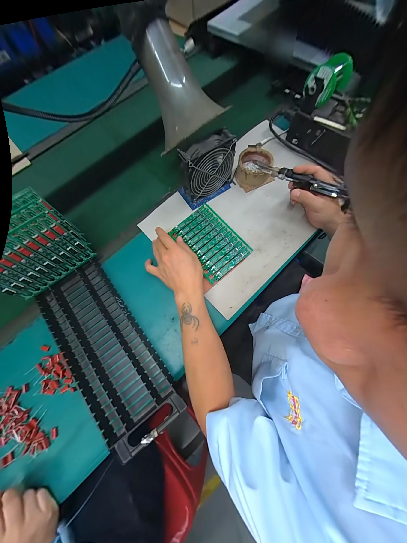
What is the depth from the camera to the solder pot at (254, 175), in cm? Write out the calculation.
Opposite edges: (253, 145), (253, 190)
Real span parallel to the image plane ≈ 11.4 cm
Span in the image = 190 − 145 = 45 px
Focal length ≈ 180 px
Distance from the camera = focal length × real span ÷ span in the image = 180 × 11.4 ÷ 45 = 45.6 cm
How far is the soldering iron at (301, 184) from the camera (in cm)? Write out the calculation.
Opposite edges: (254, 160), (349, 206)
Real span parallel to the image plane ≈ 22.1 cm
Span in the image = √((349 − 254)² + (206 − 160)²) = 106 px
Distance from the camera = focal length × real span ÷ span in the image = 180 × 22.1 ÷ 106 = 37.5 cm
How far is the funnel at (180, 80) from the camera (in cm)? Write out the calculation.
Opposite edges: (150, 23), (216, 117)
Real span parallel to the image plane ≈ 22.7 cm
Span in the image = √((216 − 150)² + (117 − 23)²) = 115 px
Distance from the camera = focal length × real span ÷ span in the image = 180 × 22.7 ÷ 115 = 35.5 cm
